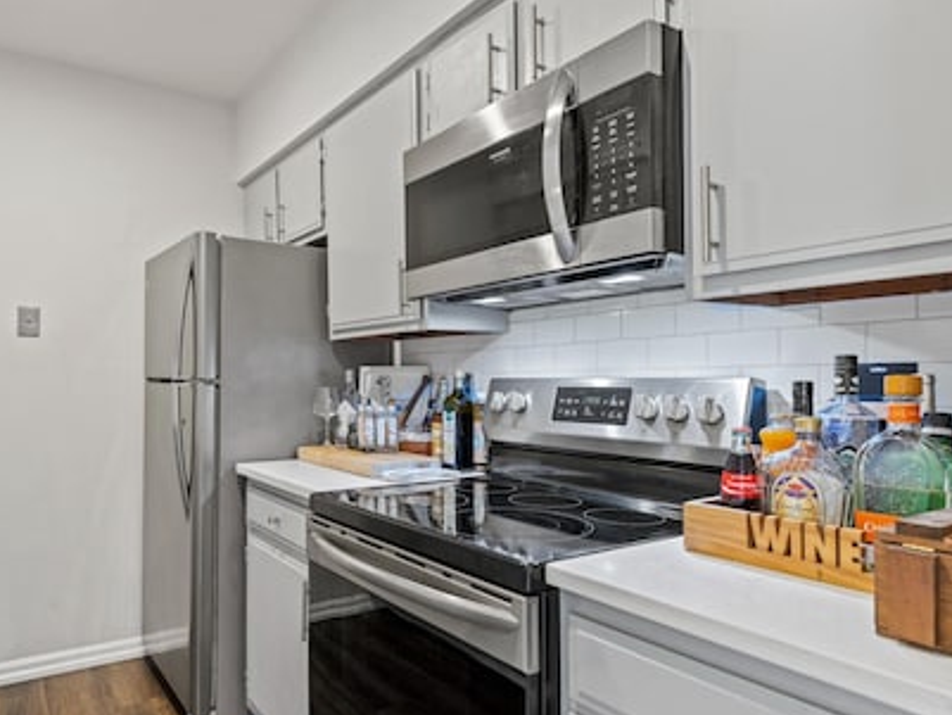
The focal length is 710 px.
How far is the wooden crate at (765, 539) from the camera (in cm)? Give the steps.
Edges: (682, 520), (872, 563)
Physical span ~ 28.8 cm
Apparent span = sqrt((872 - 682)**2 + (563 - 520)**2) = 195 px
Distance from the camera = focal length * physical span / apparent span = 710 * 28.8 / 195 = 104.9 cm
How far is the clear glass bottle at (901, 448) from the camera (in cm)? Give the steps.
Edges: (887, 375), (904, 517)
Physical span ~ 20.5 cm
Apparent span = sqrt((904 - 887)**2 + (517 - 375)**2) = 143 px
Distance from the camera = focal length * physical span / apparent span = 710 * 20.5 / 143 = 101.8 cm
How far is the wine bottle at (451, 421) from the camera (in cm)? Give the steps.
Edges: (452, 377), (446, 467)
Physical span ~ 27.4 cm
Apparent span = sqrt((452 - 446)**2 + (467 - 377)**2) = 90 px
Distance from the camera = focal length * physical span / apparent span = 710 * 27.4 / 90 = 216.2 cm
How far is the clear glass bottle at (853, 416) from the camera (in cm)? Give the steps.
Edges: (843, 355), (849, 476)
Physical span ~ 20.5 cm
Apparent span = sqrt((849 - 843)**2 + (476 - 355)**2) = 121 px
Distance from the camera = focal length * physical span / apparent span = 710 * 20.5 / 121 = 120.3 cm
